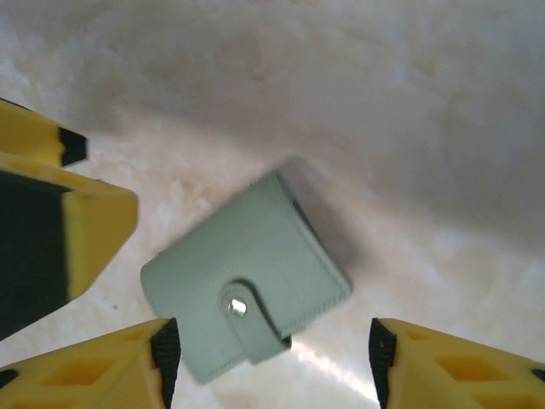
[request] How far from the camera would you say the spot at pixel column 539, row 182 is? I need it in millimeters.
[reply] 142 mm.
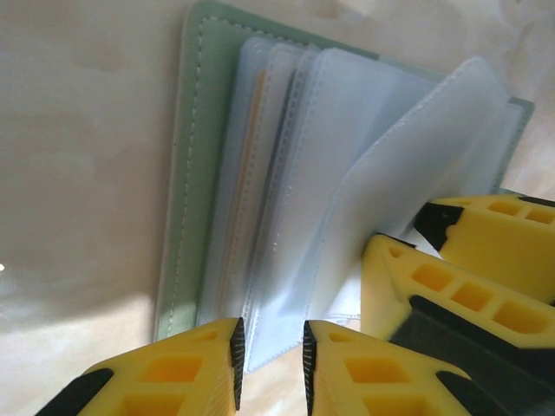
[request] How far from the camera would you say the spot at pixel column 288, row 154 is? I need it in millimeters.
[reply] 86 mm.
